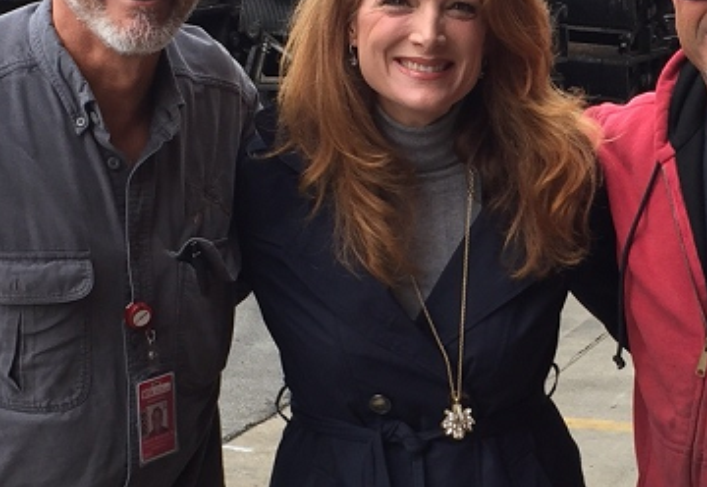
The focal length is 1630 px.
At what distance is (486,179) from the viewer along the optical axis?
2.67m

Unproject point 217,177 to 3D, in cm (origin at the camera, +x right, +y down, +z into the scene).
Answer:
(-22, -11, 270)

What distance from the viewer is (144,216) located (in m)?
2.55

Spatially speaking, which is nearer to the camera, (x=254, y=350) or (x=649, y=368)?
(x=649, y=368)

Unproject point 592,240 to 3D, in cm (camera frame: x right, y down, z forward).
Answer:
(40, 0, 270)

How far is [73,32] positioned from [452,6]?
590 mm

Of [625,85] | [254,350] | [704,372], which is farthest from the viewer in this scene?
[625,85]

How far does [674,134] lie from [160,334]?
2.86 ft

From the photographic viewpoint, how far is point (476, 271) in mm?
2604

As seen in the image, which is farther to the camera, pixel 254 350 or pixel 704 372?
pixel 254 350

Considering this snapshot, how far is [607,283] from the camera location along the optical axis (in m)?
2.78

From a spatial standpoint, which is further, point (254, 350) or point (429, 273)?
point (254, 350)

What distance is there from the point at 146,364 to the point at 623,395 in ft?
14.9

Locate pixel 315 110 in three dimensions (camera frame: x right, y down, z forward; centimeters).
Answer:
(-6, -21, 265)

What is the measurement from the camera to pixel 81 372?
8.16ft

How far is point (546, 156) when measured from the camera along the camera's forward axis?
8.65 feet

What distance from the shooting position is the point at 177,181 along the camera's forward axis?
8.54 feet

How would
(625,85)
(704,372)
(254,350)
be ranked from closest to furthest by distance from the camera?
(704,372)
(254,350)
(625,85)

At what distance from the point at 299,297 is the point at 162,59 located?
0.44 meters

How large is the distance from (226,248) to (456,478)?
0.53 m

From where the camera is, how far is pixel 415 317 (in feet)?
8.53

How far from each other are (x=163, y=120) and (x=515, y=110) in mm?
569

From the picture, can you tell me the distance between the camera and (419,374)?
256cm
